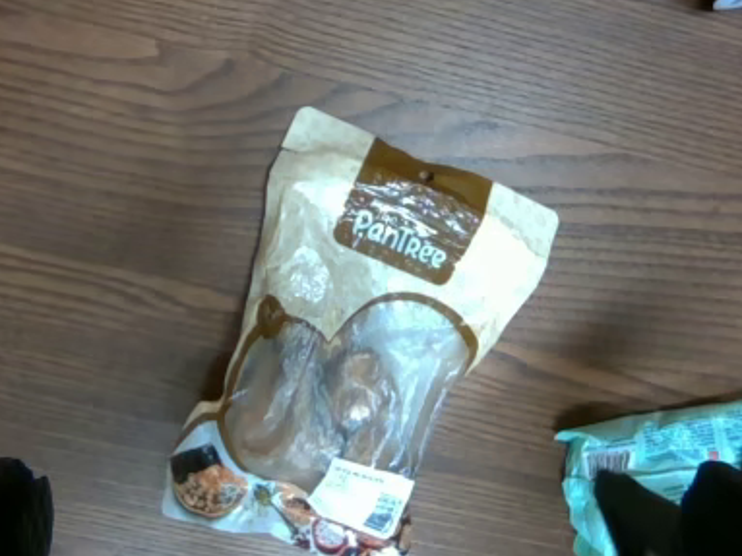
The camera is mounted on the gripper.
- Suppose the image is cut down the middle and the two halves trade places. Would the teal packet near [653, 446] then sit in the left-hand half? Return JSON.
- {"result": "yes"}
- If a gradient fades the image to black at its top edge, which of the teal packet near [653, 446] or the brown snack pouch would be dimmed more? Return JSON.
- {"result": "the brown snack pouch"}
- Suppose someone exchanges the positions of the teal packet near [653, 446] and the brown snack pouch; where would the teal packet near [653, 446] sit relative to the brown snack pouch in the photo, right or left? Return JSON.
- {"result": "left"}
